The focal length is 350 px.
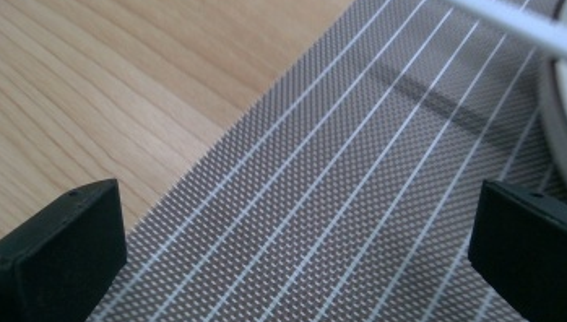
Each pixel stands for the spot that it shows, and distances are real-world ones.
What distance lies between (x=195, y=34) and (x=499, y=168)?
0.434ft

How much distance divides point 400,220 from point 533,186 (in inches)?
2.01

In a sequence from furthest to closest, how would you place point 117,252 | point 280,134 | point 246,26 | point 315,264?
1. point 246,26
2. point 280,134
3. point 315,264
4. point 117,252

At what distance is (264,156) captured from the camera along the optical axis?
0.422 ft

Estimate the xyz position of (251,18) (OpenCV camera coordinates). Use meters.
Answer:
(-0.015, -0.064, 0.160)

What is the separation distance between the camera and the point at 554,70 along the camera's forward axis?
0.363 feet

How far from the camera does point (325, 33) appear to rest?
0.158 m

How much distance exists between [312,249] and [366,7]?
11.6cm

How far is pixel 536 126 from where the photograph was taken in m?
0.141

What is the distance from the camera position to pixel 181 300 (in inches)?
4.13

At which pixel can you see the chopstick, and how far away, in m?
(520, 26), 0.113 m

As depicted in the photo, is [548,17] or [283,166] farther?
[548,17]

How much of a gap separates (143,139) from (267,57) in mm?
61

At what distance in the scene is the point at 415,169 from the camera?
0.130 m

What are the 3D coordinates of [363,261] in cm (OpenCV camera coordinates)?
(2.5, 3.2, 11.4)

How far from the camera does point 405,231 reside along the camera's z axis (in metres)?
0.119

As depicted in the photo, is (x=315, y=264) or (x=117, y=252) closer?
(x=117, y=252)

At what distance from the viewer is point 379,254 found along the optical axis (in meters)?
0.115
